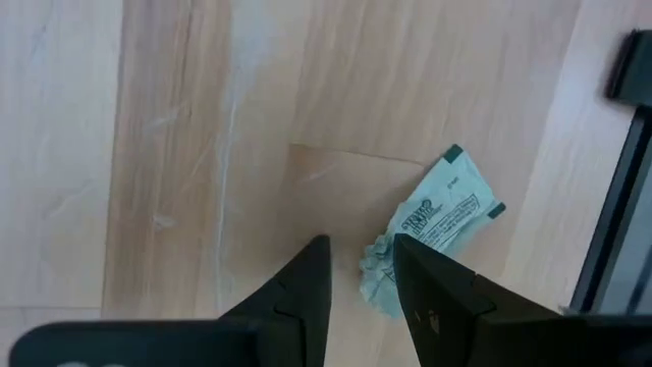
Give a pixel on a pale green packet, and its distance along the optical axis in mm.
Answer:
(437, 226), 104 mm

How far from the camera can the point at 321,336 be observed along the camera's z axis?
0.267 ft

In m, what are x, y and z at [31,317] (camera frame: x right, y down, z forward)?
(-0.073, 0.032, 0.081)

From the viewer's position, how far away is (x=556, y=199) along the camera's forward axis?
0.122m

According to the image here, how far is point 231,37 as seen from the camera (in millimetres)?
79

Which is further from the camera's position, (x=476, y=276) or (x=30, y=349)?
(x=476, y=276)

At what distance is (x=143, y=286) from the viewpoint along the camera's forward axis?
0.086m

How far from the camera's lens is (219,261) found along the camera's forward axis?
9.1 cm

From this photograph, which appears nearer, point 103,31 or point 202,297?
point 103,31

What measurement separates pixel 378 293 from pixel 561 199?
80mm

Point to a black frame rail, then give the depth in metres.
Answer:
(611,234), 0.132 metres

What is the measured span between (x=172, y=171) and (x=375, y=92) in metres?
0.058

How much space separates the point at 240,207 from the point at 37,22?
0.058 m

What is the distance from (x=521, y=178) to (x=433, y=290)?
0.213 ft

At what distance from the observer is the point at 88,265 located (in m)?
0.081

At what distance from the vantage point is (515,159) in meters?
0.112

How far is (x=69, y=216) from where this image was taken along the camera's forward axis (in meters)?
0.078

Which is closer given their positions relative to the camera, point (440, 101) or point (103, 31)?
point (103, 31)

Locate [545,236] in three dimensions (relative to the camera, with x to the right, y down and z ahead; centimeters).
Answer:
(8.3, 1.9, 12.5)
